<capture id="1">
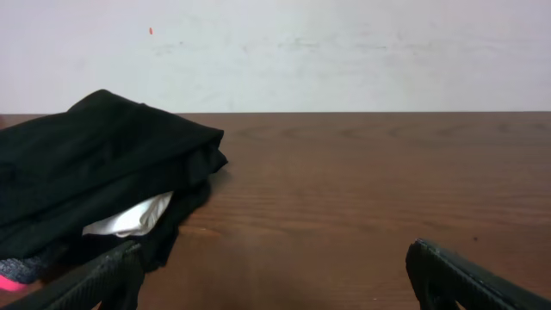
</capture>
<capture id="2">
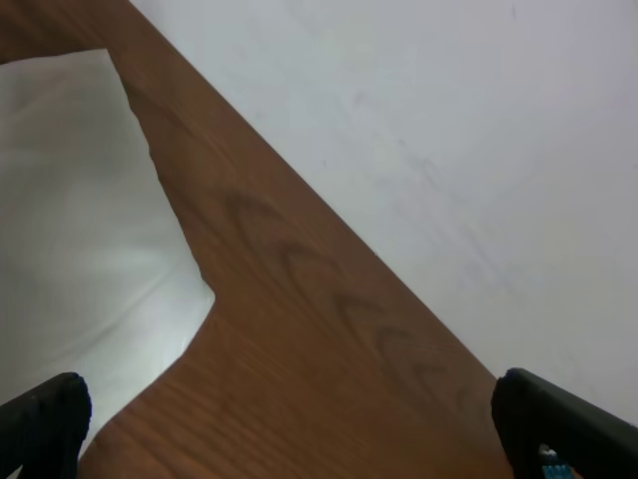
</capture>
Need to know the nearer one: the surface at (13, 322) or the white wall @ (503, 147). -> The surface at (13, 322).
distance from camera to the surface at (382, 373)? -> 59.6 centimeters.
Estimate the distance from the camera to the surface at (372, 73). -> 40.8 centimeters.
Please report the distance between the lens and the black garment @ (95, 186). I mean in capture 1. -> 23.6 centimeters.
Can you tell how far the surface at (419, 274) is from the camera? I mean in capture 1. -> 8.8 centimeters.
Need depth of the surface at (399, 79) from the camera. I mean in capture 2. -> 40.5 centimeters.
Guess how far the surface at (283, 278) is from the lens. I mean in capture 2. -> 49.5 centimeters.
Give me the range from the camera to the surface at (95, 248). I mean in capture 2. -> 21.2 centimeters.
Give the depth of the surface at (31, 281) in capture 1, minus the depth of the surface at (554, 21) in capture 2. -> -10.8 centimeters.
